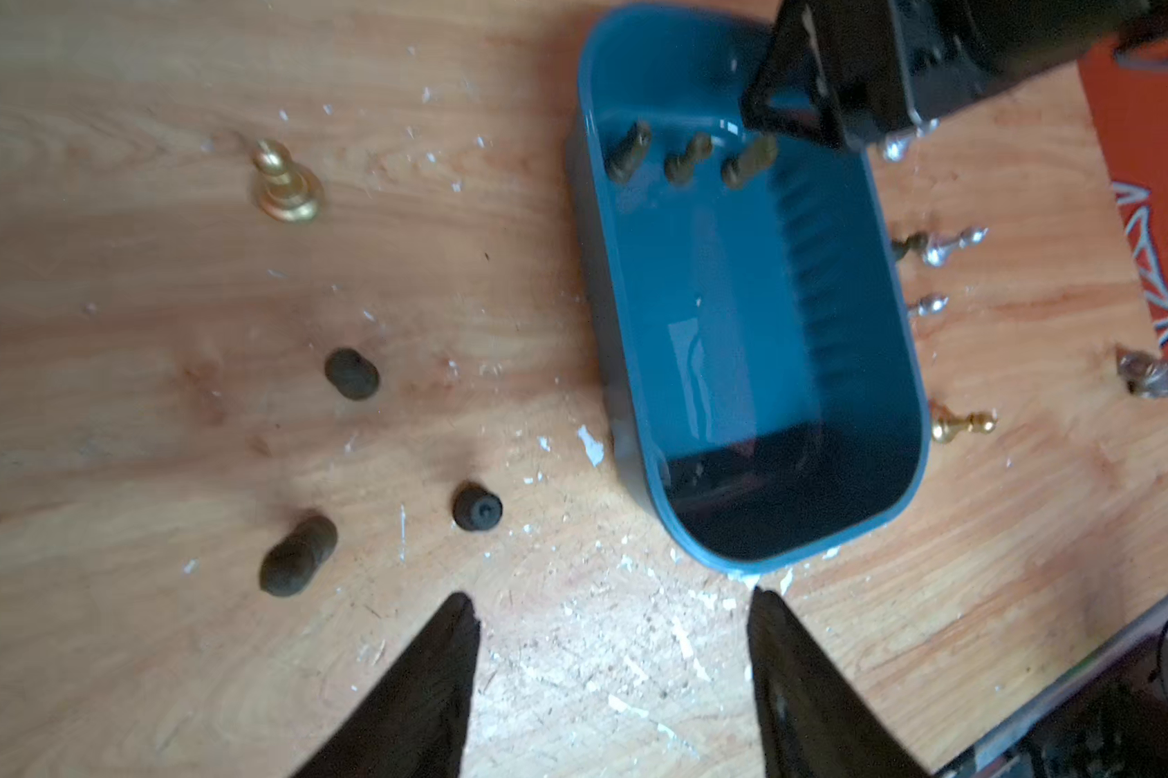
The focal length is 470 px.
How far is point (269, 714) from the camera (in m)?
0.17
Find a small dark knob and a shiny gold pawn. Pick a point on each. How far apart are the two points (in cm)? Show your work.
Small dark knob: pixel (288, 572), depth: about 14.1 cm
Shiny gold pawn: pixel (288, 188), depth: about 18.9 cm
Offset across the image: about 12.9 cm
Depth offset = 18.9 - 14.1 = 4.8 cm
Distance = sqrt(offset across the image^2 + depth offset^2) = sqrt(12.9^2 + 4.8^2) = 13.8 cm
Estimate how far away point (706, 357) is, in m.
0.26
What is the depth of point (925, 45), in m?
0.14
